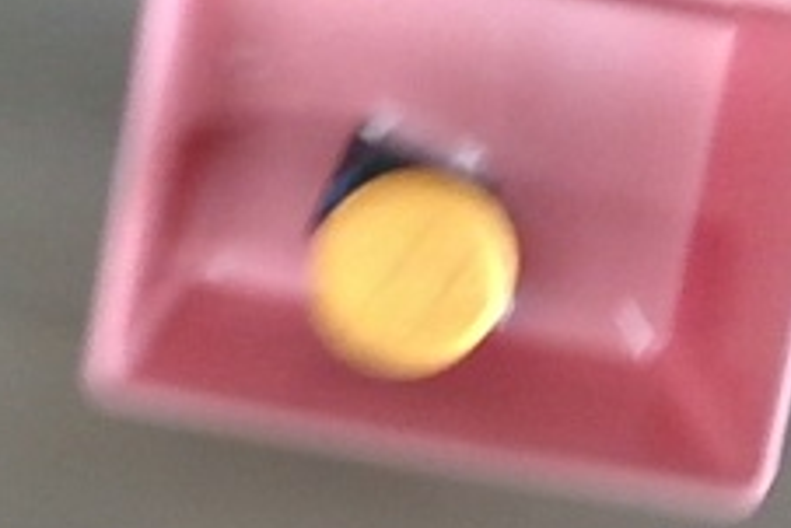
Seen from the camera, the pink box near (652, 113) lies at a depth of 34.2 cm.
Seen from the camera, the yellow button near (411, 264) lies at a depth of 26.0 cm.
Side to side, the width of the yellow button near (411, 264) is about 4.0 cm.
